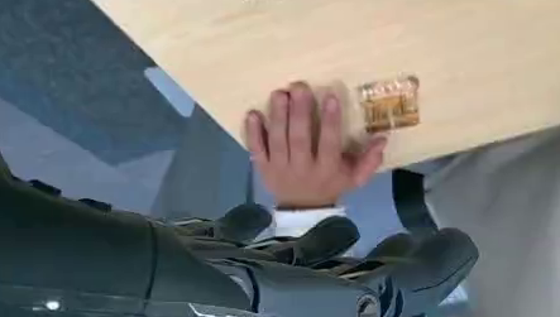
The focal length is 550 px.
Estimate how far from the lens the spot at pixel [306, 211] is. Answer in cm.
53.3
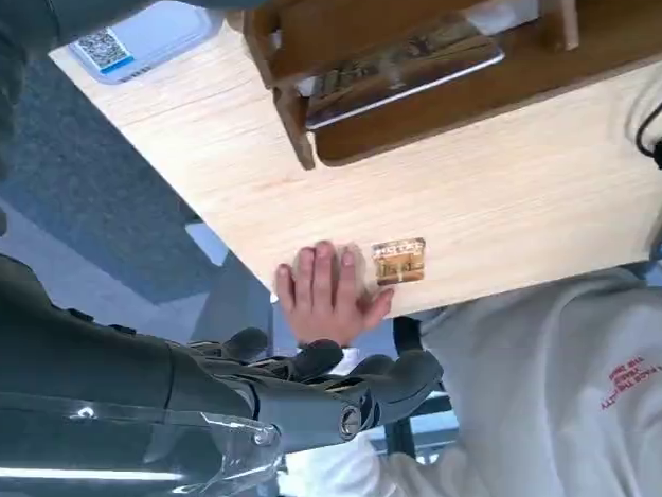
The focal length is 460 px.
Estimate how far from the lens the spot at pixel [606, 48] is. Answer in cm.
15.9
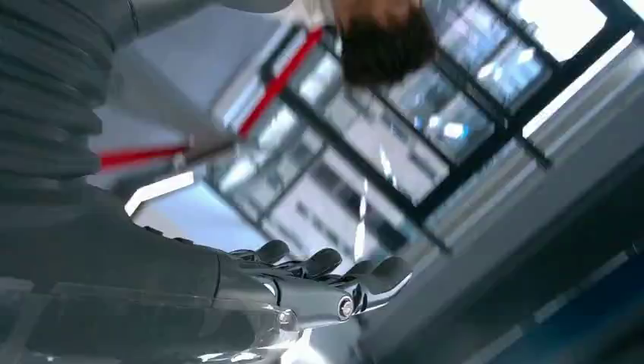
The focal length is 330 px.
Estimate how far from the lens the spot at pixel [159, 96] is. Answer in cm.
116.9
